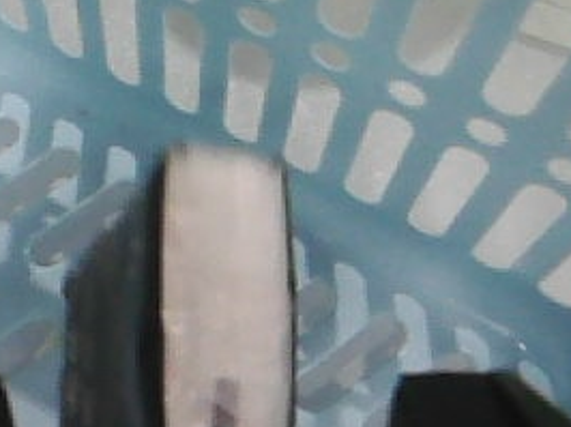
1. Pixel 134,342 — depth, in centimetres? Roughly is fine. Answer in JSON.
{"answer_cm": 11}
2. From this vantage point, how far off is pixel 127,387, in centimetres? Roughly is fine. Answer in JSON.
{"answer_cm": 11}
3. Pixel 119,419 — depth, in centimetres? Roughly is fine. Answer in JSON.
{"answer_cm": 11}
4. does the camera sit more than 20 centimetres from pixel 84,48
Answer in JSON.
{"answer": true}
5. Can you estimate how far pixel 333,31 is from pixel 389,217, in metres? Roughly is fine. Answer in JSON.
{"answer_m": 0.08}
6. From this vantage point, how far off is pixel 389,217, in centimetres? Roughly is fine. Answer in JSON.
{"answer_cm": 30}
